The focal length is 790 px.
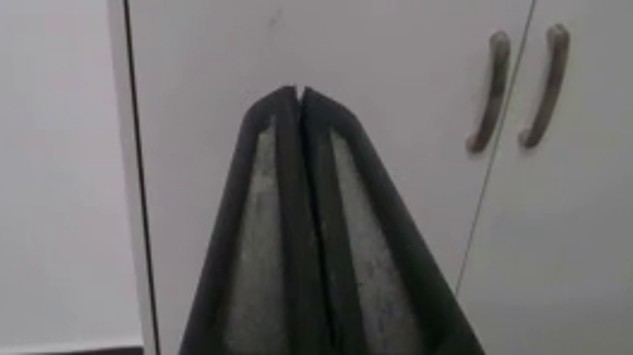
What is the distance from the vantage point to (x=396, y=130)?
54.1 cm

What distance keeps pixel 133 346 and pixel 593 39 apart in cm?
77.7

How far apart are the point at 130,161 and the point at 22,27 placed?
32.8cm

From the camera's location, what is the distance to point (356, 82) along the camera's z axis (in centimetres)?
50.5

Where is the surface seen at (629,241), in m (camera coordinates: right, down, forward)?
(0.250, 0.051, 0.669)

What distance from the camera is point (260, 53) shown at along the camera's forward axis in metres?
0.473

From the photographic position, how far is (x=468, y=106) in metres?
0.542

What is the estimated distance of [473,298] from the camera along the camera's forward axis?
68.5 centimetres

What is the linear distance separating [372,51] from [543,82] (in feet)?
0.413

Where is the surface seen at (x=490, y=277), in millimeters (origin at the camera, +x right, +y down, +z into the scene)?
(140, 81, 670)

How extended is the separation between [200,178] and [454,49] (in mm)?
184

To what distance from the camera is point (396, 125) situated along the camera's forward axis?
53.7 centimetres

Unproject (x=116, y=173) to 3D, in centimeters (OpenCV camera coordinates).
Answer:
(-22.8, -0.4, 88.3)

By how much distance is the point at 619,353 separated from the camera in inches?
30.77

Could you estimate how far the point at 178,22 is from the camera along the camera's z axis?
0.444 meters

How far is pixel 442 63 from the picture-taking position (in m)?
0.512
